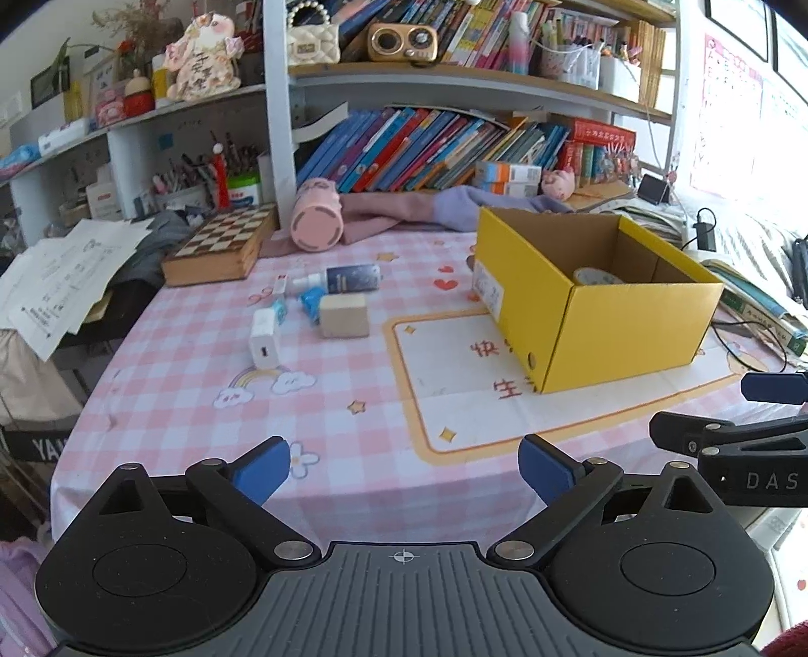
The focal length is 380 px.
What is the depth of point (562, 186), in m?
0.75
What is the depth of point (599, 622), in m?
0.04
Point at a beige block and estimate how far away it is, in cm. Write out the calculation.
Location: (343, 315)
Endpoints: (318, 317), (369, 315)
Span in pixels = √((369 - 318)² + (317 - 315)²) = 51 px
True span ≈ 5.5 cm
Distance from the camera = focal length × true span / span in pixels = 380 × 5.5 / 51 = 41.0 cm
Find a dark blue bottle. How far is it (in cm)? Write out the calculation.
Location: (353, 278)
Endpoints: (291, 284), (380, 276)
Span in pixels = √((380 - 291)² + (284 - 276)²) = 89 px
True span ≈ 12.1 cm
Distance from the camera = focal length × true span / span in pixels = 380 × 12.1 / 89 = 51.7 cm
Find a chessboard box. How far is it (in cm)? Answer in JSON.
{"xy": [217, 248], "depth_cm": 52.4}
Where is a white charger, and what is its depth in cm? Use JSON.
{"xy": [264, 345], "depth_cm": 35.9}
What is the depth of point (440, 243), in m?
0.65
